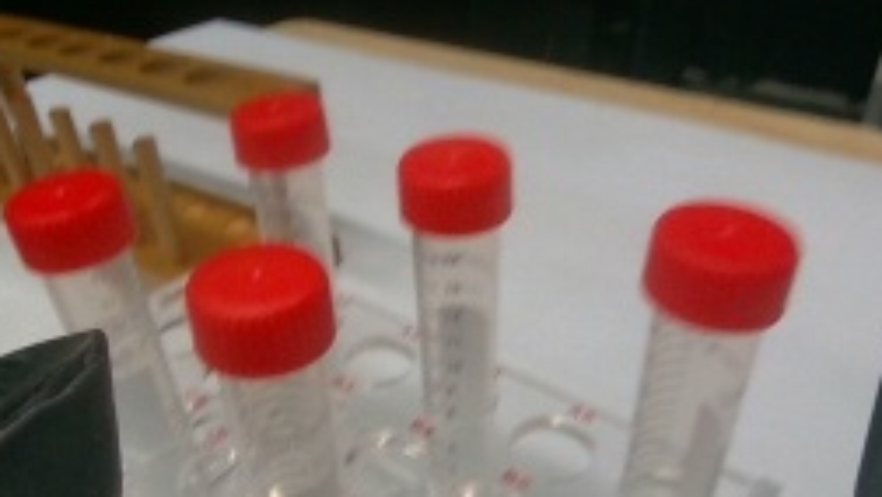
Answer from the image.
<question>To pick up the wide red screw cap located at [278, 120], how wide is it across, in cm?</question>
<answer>It's about 1.8 cm across.</answer>
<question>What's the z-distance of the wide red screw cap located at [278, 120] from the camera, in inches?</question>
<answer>I'd estimate 6.2 in.</answer>
